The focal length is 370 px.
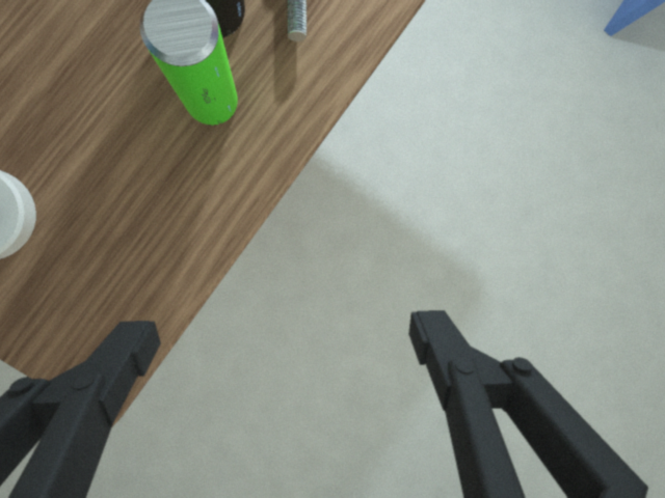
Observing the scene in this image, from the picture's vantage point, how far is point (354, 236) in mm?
1073

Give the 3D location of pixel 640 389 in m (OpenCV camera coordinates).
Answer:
(0.983, 0.451, 1.212)

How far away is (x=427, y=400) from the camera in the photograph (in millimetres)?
1106

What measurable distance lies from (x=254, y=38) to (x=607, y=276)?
1.280 meters

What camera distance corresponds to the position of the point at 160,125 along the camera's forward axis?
14.92 inches

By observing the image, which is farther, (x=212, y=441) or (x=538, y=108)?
(x=538, y=108)

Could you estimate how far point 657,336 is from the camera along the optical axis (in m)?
1.221

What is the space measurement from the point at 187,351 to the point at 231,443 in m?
0.283

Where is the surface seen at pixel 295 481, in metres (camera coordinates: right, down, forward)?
(-0.106, 0.657, 1.048)

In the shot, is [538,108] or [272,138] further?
[538,108]

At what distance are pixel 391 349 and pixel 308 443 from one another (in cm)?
35.5

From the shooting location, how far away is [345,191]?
1069 millimetres

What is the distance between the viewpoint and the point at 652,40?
121.8 centimetres

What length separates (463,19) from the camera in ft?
3.682

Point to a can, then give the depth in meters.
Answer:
[191, 56], 0.256 meters

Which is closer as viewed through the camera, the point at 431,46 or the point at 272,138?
the point at 272,138

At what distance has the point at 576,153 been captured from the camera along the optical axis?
117.8 cm

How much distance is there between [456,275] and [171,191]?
92.2 centimetres
